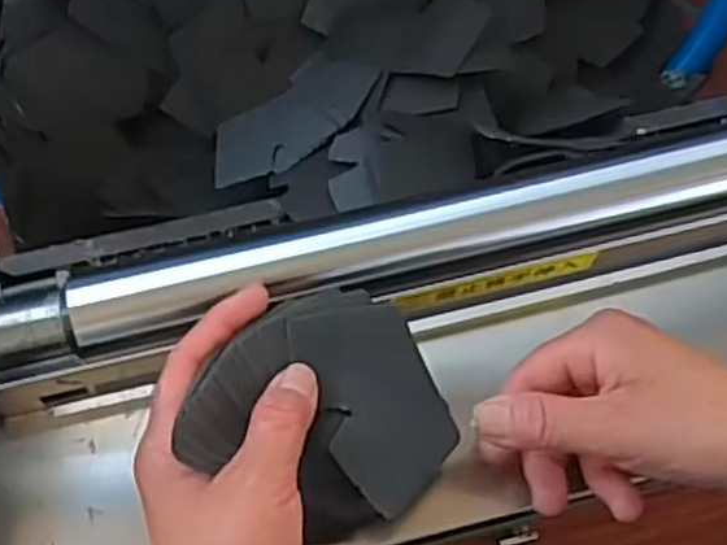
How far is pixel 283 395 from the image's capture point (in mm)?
339

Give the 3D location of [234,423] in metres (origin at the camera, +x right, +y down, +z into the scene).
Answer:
(-0.049, 0.058, 0.336)

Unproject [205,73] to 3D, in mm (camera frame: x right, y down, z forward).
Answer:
(-102, -129, 569)

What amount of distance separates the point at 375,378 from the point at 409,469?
0.039 meters

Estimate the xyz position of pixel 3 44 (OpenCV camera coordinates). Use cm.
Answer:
(-21.6, -13.7, 52.7)

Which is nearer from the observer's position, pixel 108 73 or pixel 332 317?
pixel 332 317

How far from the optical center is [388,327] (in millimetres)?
374

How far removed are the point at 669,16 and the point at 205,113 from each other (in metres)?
0.316

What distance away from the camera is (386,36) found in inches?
21.80

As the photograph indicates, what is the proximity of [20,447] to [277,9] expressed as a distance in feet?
1.039

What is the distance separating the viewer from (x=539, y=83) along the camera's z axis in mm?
598

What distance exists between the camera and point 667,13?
59.6 cm

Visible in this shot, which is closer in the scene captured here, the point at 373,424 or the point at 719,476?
the point at 719,476

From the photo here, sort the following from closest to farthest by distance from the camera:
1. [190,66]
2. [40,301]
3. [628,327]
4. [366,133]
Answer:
[628,327], [40,301], [366,133], [190,66]

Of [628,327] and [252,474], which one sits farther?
[628,327]

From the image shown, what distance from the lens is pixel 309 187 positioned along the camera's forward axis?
1.666 ft

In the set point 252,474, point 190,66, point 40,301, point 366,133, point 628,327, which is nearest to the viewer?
point 252,474

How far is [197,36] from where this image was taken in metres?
0.561

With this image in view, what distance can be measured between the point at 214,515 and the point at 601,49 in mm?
429

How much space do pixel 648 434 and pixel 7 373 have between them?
0.274m

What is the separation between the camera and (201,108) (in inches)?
22.73

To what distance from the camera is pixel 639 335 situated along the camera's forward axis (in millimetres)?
348

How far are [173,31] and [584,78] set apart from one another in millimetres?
275
